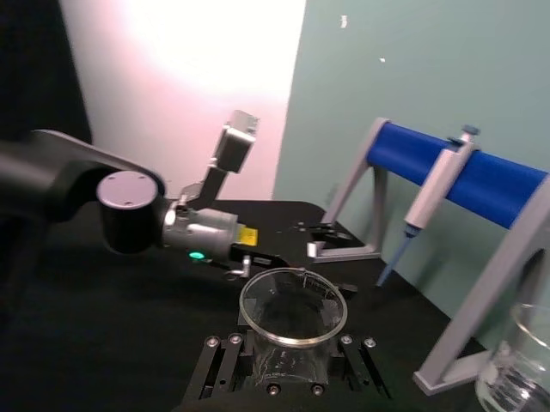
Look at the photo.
How far is the surface at (404, 201) from me, looking through this camera? Reply in plain English. The photo places the surface at (404, 201) at a depth of 637 mm.
Please compute the straight-line distance between the surface at (317, 359) and the surface at (297, 354). Reply in plain English. The real-world distance between the surface at (317, 359) and the surface at (297, 354) is approximately 9 mm.
the surface at (298, 81) vs the surface at (317, 359), which is further away
Reply in plain English. Of the two, the surface at (298, 81) and the surface at (317, 359), the farther is the surface at (298, 81).
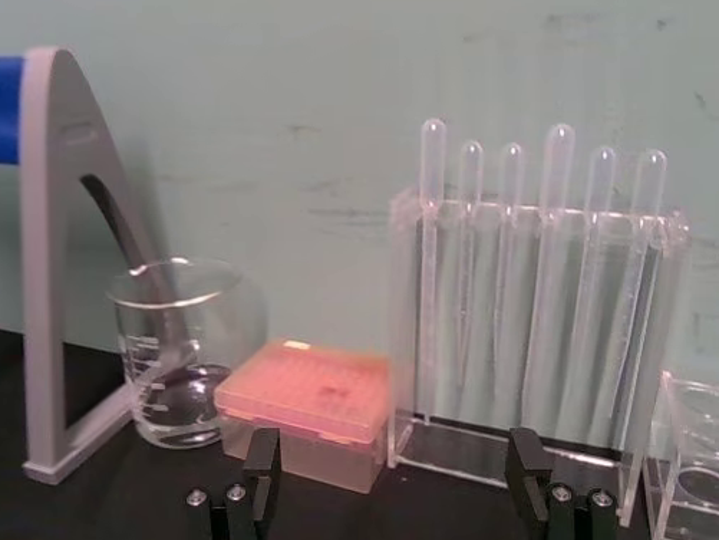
How far is the surface at (620, 254) from me, looking through this camera? Reply in plain English. The photo places the surface at (620, 254) at a depth of 353 mm.
Please compute the straight-line distance between the surface at (624, 378) and the surface at (15, 414). Reply in plain English. The real-world distance between the surface at (624, 378) and the surface at (15, 414) is approximately 466 mm.
the surface at (15, 414) vs the surface at (624, 378), which is further away
Reply in plain English. Of the two, the surface at (15, 414) and the surface at (624, 378), the farther is the surface at (15, 414).
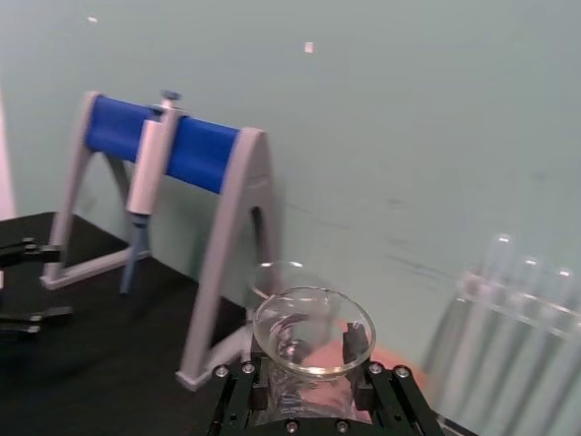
How far is the surface at (510, 64) from me, looking through this camera? Reply in plain English. The photo places the surface at (510, 64) at a depth of 322 mm.
Please compute the straight-line distance between the surface at (232, 278) and the surface at (510, 64). Reply in plain English. The real-world distance between the surface at (232, 278) and the surface at (510, 64) is approximately 431 mm.
the surface at (284, 234) vs the surface at (432, 153), which is further away
Reply in plain English. Of the two, the surface at (284, 234) and the surface at (432, 153), the farther is the surface at (284, 234).
